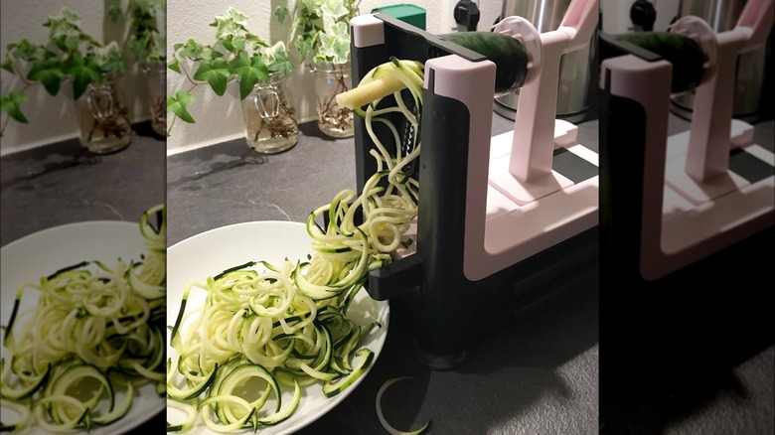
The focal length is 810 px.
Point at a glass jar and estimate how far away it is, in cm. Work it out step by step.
Pixel: (269, 117)
Opposite edges: (270, 75), (272, 153)
Size in the image = √((272 - 270)² + (153 - 75)²) = 78 px
True size ≈ 10.9 cm
Distance = focal length · true size / size in the image = 810 · 10.9 / 78 = 113.2 cm
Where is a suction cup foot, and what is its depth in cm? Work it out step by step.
Pixel: (437, 359)
Opposite edges: (412, 352), (461, 362)
Size in the image = √((461 - 412)² + (362 - 352)²) = 50 px
True size ≈ 4.5 cm
Distance = focal length · true size / size in the image = 810 · 4.5 / 50 = 72.9 cm
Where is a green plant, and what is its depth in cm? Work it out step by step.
Pixel: (225, 62)
Opposite edges: (167, 97), (282, 42)
Size in the image = √((282 - 167)² + (97 - 42)²) = 127 px
True size ≈ 17.4 cm
Distance = focal length · true size / size in the image = 810 · 17.4 / 127 = 111.0 cm
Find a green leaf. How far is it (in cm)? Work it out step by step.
Pixel: (249, 72)
Opposite edges: (244, 98), (253, 56)
Size in the image = √((253 - 244)² + (98 - 56)²) = 43 px
True size ≈ 5.8 cm
Distance = focal length · true size / size in the image = 810 · 5.8 / 43 = 109.3 cm
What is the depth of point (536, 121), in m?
0.775
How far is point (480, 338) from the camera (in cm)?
74.8
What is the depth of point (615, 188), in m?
0.452
